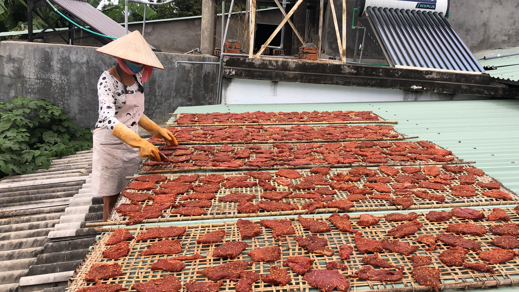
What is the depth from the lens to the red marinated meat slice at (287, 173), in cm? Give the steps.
Edge pixels: (275, 172), (302, 176)
True size parallel to the image plane ≈ 21.8 cm
Size in the image = √((302 − 275)² + (176 − 172)²) = 27 px
Focal length ≈ 350 px
Depth = focal length × true size / size in the image = 350 × 21.8 / 27 = 282.6 cm
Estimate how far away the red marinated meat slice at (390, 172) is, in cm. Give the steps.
Edge pixels: (379, 166), (397, 174)
True size parallel to the image plane ≈ 16.3 cm
Size in the image = √((397 − 379)² + (174 − 166)²) = 20 px
Depth = focal length × true size / size in the image = 350 × 16.3 / 20 = 285.2 cm
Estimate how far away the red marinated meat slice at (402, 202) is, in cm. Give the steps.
Edge pixels: (390, 199), (410, 206)
True size parallel to the image plane ≈ 14.2 cm
Size in the image = √((410 − 390)² + (206 − 199)²) = 21 px
Depth = focal length × true size / size in the image = 350 × 14.2 / 21 = 236.7 cm
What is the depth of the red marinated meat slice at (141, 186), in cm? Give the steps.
Edge pixels: (123, 187), (156, 187)
True size parallel to the image plane ≈ 23.8 cm
Size in the image = 156 − 123 = 33 px
Depth = focal length × true size / size in the image = 350 × 23.8 / 33 = 252.4 cm
